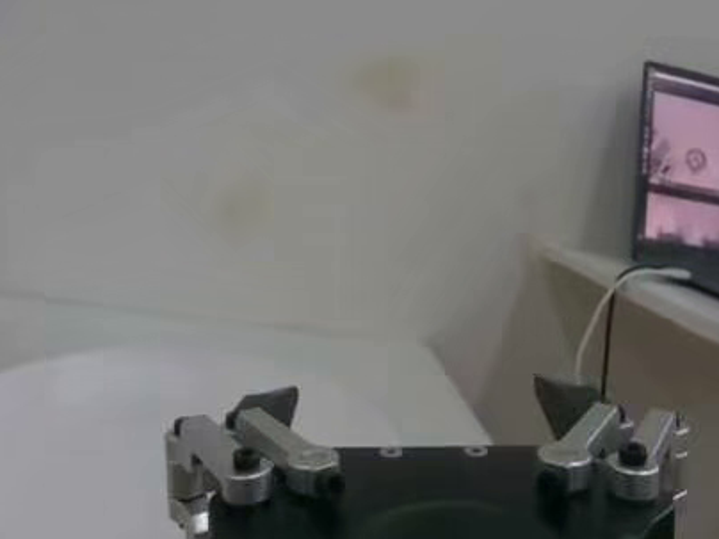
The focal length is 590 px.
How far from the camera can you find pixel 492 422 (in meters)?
0.821

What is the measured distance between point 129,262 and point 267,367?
24.8cm

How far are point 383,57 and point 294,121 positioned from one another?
0.129 metres

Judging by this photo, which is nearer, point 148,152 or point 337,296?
point 148,152

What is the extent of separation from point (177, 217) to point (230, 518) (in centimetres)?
60.1

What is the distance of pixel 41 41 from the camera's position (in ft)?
2.129

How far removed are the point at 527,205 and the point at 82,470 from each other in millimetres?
580

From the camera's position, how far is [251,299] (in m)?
0.735

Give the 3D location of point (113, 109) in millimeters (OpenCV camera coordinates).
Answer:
(-276, -180, 669)

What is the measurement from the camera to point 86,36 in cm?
65.1

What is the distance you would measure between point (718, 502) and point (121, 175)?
945 millimetres

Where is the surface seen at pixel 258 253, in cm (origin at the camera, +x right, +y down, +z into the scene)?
(-12.1, -2.0, 72.2)

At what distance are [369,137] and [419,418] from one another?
33.9cm

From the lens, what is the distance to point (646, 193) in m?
0.684

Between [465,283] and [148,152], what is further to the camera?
[465,283]

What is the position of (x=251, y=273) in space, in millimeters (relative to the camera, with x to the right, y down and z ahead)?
(-131, 4, 727)

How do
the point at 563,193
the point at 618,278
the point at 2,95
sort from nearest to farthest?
the point at 618,278 < the point at 2,95 < the point at 563,193

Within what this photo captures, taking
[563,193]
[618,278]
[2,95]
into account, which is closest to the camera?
[618,278]

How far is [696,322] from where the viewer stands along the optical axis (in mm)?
459

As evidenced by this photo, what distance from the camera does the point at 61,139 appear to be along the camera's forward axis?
0.668m

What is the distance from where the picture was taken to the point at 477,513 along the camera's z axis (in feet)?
0.444

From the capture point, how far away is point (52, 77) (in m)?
0.656
